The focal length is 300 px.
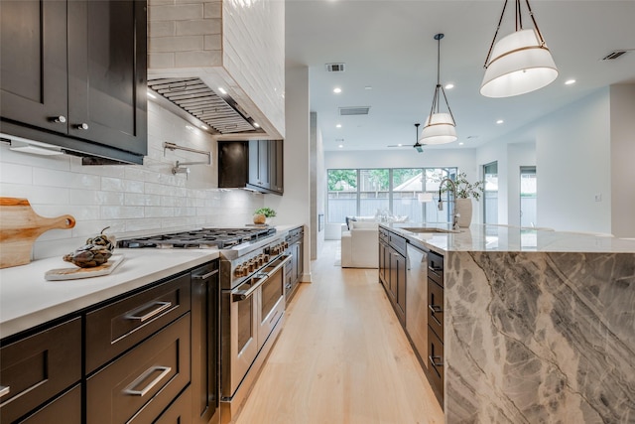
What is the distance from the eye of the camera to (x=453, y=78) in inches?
193

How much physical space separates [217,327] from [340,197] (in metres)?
9.69

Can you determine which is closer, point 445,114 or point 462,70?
point 445,114

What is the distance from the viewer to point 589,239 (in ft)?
6.46

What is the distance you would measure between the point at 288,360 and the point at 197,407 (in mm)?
978

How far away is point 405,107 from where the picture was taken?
6.32 metres

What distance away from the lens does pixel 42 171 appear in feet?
4.19

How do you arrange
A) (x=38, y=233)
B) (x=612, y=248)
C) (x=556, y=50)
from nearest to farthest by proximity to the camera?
(x=38, y=233) < (x=612, y=248) < (x=556, y=50)

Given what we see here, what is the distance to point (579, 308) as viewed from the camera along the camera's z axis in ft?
4.68

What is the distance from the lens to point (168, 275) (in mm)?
1104

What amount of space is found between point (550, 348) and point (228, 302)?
5.20 feet

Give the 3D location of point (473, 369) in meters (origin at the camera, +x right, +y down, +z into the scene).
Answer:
(0.77, 0.78, 1.49)

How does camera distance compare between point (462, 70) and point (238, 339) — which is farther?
point (462, 70)

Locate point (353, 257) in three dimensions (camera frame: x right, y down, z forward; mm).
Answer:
(676, 852, 5641)

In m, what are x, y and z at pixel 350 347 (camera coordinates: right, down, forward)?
(0.27, 1.09, 2.45)

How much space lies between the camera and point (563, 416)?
144cm

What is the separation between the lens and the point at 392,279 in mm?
3234

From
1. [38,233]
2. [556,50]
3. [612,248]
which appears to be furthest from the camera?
[556,50]

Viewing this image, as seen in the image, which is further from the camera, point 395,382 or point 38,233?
point 395,382

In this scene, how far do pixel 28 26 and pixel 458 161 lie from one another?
438 inches

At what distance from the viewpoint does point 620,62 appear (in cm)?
430

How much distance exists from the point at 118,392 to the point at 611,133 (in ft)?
23.4

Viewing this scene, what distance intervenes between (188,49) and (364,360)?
2.24m
